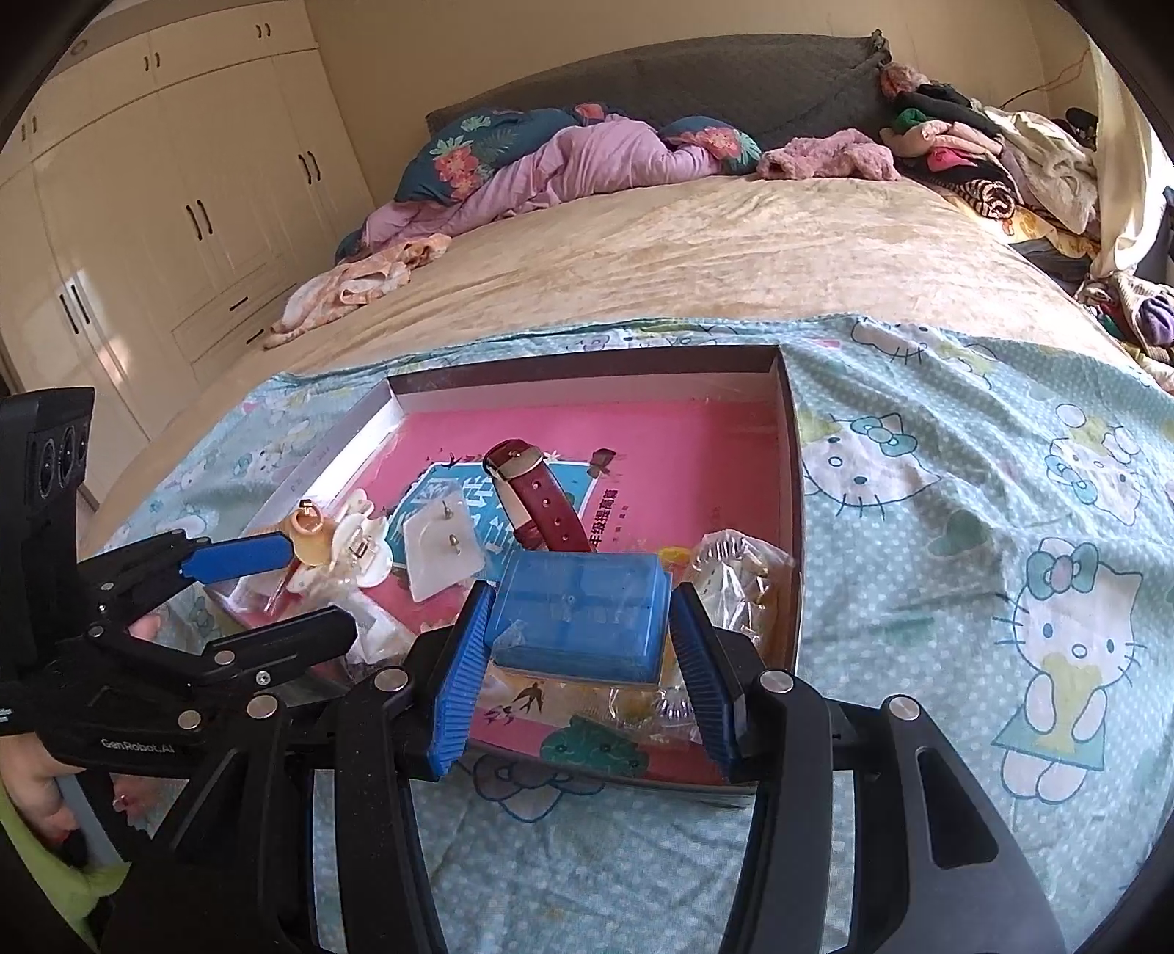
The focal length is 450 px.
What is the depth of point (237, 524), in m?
0.313
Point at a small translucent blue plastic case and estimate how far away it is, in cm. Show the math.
Pixel: (569, 614)
Edges: (491, 615), (666, 619)
Span in the image = √((666 − 491)² + (619 − 615)²) = 175 px
Real span ≈ 4.3 cm
Distance from the camera = focal length × real span ÷ span in the image = 450 × 4.3 ÷ 175 = 11.1 cm
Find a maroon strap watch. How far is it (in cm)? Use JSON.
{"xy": [532, 498], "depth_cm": 14.5}
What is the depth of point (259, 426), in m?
0.465
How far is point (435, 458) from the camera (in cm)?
29.5
